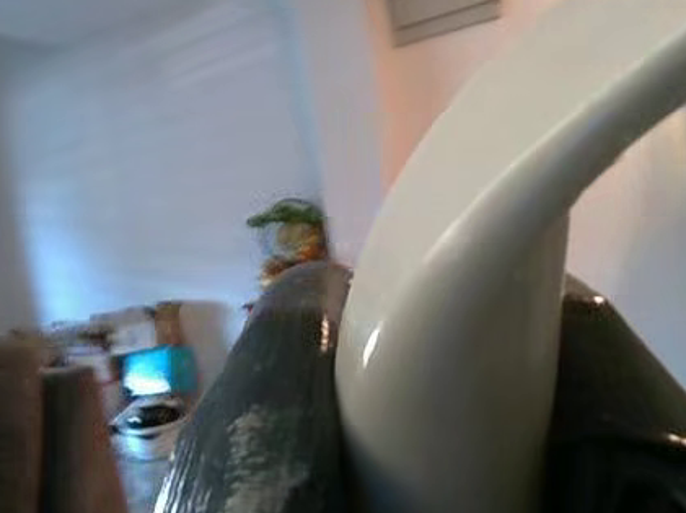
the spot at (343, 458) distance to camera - 2in
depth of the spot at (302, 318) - 3in
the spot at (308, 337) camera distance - 3in
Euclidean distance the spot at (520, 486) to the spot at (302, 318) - 1in
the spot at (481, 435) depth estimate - 2in
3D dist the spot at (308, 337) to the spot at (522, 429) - 1in
